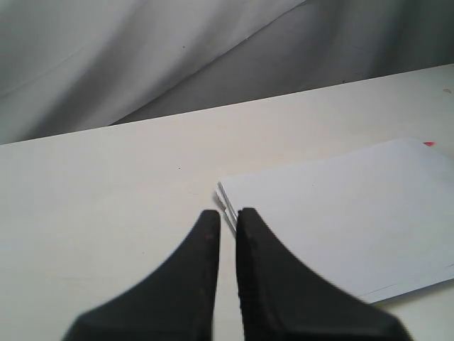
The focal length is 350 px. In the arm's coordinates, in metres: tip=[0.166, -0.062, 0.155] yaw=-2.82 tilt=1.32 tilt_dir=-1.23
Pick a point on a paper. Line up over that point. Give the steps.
Paper: at (366, 214)
Going straight down, the gripper lands: below the image
Gap right in the image ≈ 0.151 m
Gap up in the image ≈ 0.215 m
Image right, in the arm's axes = (cos(yaw), sin(yaw)) = (cos(-2.82), sin(-2.82)) = (-0.949, -0.316)
Image up, in the arm's axes = (-sin(yaw), cos(yaw)) = (0.316, -0.949)
Move = gap right * image right + gap up * image up = 0.151 * (-0.949, -0.316) + 0.215 * (0.316, -0.949) = (-0.075, -0.252) m
Target = tip + move = (0.166, -0.062) + (-0.075, -0.252) = (0.091, -0.314) m
Length of the move = sqrt((-0.075)^2 + (-0.252)^2) = 0.263 m
Lined up to begin with (within 0.02 m)? 0.263 >= 0.02, so no
